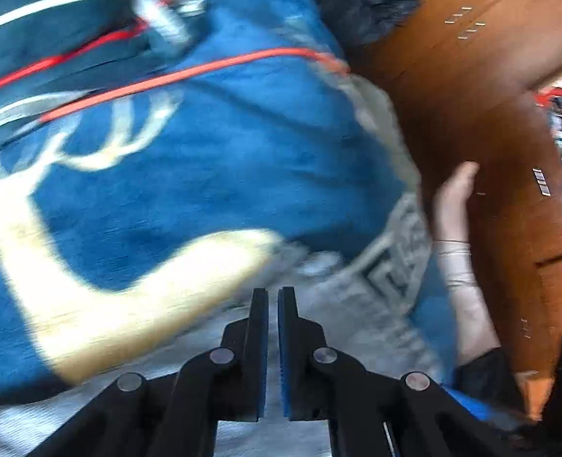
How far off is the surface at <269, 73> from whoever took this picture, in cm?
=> roughly 21.0 cm
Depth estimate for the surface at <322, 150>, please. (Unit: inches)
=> roughly 8.8 in
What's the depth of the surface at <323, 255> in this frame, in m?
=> roughly 0.202 m
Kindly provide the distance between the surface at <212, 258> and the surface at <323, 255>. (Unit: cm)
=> roughly 7.7 cm
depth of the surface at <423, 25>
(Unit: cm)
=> roughly 91.5 cm
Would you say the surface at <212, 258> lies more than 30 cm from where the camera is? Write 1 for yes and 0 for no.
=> 0
